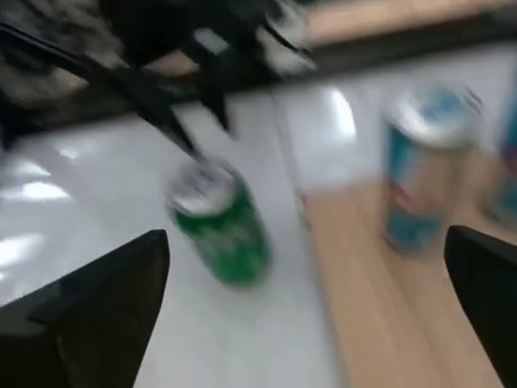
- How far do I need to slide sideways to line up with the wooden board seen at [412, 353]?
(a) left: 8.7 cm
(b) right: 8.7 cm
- (b)
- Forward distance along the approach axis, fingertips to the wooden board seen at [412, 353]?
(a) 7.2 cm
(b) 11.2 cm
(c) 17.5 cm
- (b)
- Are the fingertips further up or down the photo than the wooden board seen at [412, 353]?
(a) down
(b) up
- (b)
